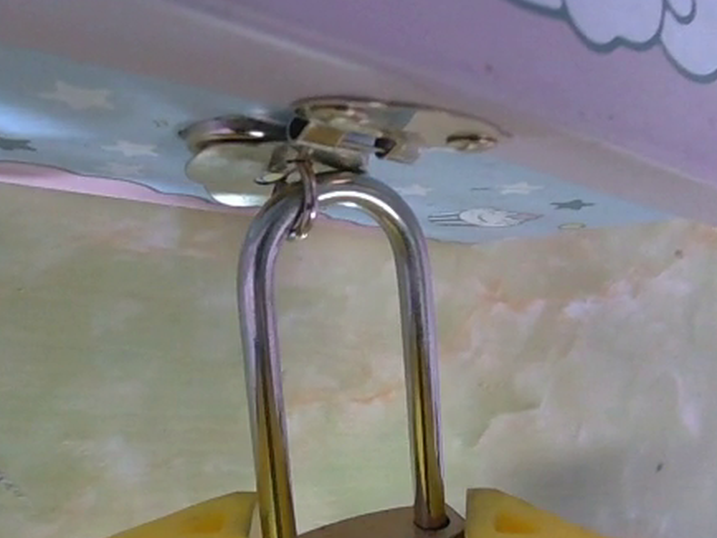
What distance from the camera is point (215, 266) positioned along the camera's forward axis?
0.12 meters

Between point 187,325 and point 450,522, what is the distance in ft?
0.19

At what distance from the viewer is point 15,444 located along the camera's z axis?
9.7cm

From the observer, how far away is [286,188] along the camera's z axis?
3.03 inches

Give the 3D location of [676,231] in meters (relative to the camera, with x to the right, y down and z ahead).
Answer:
(0.109, -0.013, 0.223)

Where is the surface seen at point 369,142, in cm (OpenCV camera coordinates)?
(0.1, -1.4, 7.2)

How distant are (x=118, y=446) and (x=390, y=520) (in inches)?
1.92

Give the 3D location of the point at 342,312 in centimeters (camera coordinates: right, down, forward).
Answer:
(-0.3, 0.9, 13.6)

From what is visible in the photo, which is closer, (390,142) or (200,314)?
(390,142)

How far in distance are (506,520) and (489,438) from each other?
8.4 cm

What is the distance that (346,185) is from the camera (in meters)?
0.08

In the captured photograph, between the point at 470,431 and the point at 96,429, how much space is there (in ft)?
0.29

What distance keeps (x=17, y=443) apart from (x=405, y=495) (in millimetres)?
82

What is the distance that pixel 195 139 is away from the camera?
0.07 metres

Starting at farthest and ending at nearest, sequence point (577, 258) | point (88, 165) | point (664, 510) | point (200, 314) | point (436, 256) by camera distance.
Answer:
point (664, 510), point (577, 258), point (436, 256), point (200, 314), point (88, 165)

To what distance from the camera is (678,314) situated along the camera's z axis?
0.22 metres

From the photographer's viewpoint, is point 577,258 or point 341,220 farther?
point 577,258

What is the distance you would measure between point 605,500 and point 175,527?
0.504ft

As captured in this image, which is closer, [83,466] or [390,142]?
[390,142]

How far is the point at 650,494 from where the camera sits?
20.7cm

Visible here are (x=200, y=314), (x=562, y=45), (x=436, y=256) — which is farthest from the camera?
(x=436, y=256)

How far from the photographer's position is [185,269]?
11.5cm

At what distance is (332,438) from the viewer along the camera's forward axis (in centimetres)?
13.3
